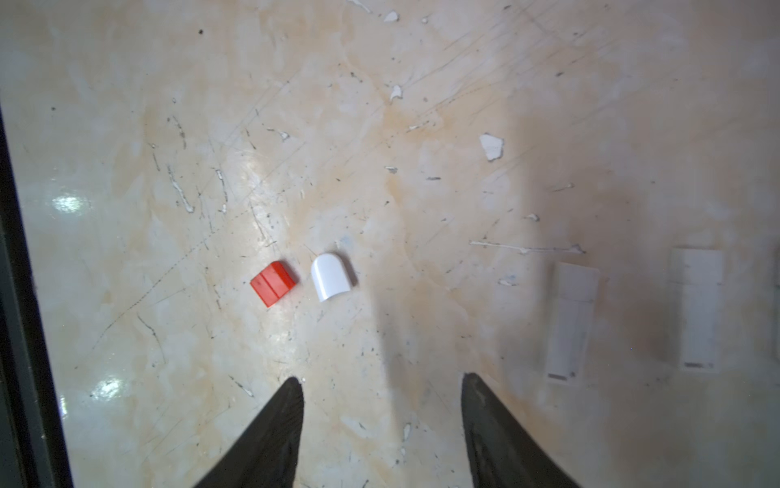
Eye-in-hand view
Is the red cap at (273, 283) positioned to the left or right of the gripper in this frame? Left
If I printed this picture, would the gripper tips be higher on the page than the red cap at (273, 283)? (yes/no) No
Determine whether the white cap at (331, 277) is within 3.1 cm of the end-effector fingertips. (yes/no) No
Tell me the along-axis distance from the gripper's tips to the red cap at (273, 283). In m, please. 0.052 m
